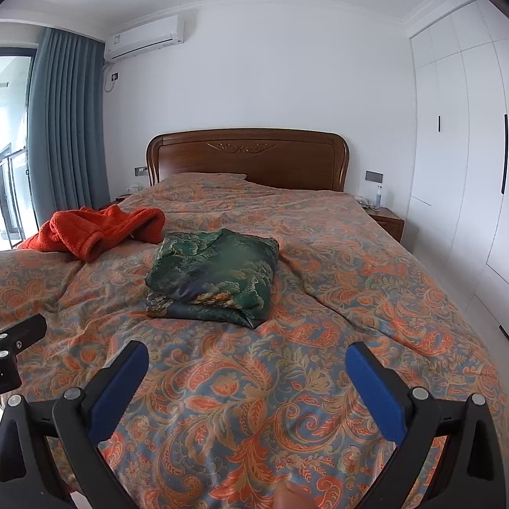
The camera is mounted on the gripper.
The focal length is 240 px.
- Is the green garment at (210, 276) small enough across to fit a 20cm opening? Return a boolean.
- false
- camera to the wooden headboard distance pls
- The image puts the wooden headboard at a depth of 169.9cm.
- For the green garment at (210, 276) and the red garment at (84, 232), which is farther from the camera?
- When the green garment at (210, 276) and the red garment at (84, 232) are compared by camera distance, the farther is the red garment.
